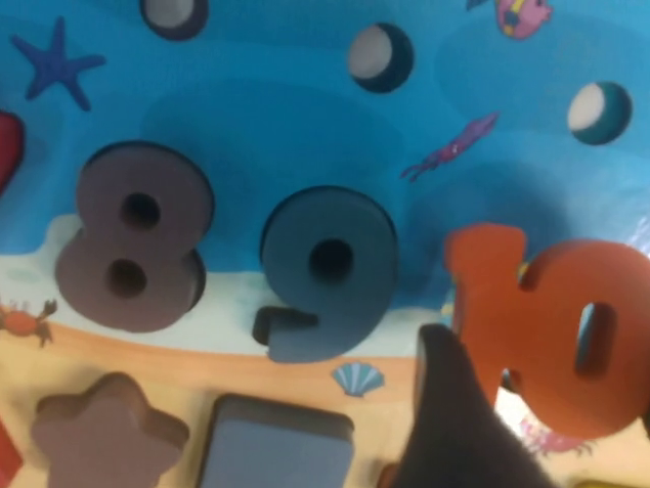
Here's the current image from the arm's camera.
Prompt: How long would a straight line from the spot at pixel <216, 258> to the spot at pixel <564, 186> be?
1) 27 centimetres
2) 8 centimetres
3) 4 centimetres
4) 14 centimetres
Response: 2

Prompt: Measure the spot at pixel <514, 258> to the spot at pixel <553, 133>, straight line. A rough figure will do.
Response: 3 centimetres.

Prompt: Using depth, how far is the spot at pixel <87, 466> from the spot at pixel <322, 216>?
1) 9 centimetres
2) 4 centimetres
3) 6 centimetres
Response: 1

